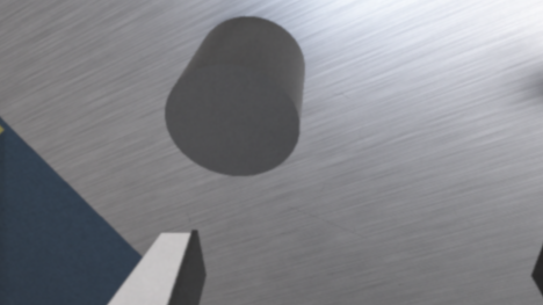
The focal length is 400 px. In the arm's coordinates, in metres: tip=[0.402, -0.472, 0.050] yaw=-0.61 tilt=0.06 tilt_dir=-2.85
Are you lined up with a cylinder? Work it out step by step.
Cylinder: at (239, 99)
Going straight down, the gripper lands at: (348, 75)
Error right in the picture ≈ -0.038 m
Error up in the picture ≈ 0.015 m, after correcting for the viewing angle (in raw pixels, the point is below the landing spot)
Picture right, in the arm's axes = (cos(yaw), sin(yaw)) = (cos(-0.61), sin(-0.61)) = (0.820, -0.573)
Picture up, in the arm's axes = (-sin(yaw), cos(yaw)) = (0.573, 0.820)
Move = error right × picture right + error up × picture up = -0.038 × (0.820, -0.573) + 0.015 × (0.573, 0.820) = (-0.023, 0.034) m
Target = tip + move = (0.402, -0.472) + (-0.023, 0.034) = (0.379, -0.438) m
Length of the move = √((-0.023)² + 0.034²) = 0.041 m
Lined up (within 0.02 m)? 0.041 ≥ 0.02, so no
